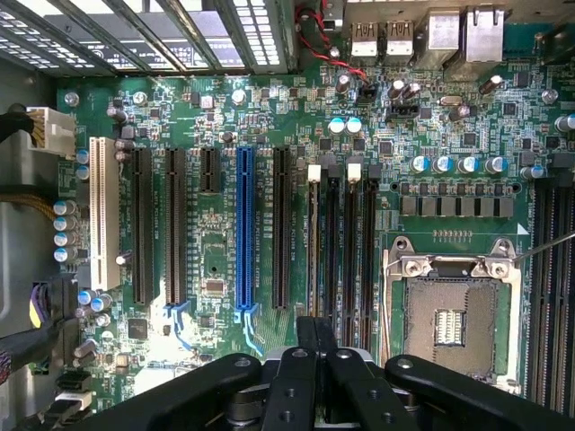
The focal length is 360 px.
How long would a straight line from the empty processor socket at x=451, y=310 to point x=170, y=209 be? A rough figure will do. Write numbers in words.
seventeen centimetres

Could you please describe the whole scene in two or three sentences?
The photo looks down on a green computer motherboard inside a case, with a row of expansion slots on the left, memory slots towards the middle and right, and a processor socket at the lower right. Cables run in along the left edge, and metal slats and connector ports line the top. A black gripper reaches in from the bottom of the view.

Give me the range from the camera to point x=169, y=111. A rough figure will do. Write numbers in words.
twenty-one centimetres

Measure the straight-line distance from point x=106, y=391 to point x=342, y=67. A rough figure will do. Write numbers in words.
twenty-four centimetres

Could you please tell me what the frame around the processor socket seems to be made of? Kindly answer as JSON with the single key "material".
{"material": "metal"}

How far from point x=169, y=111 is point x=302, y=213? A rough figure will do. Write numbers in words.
ten centimetres

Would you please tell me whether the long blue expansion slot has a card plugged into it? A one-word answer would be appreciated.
No

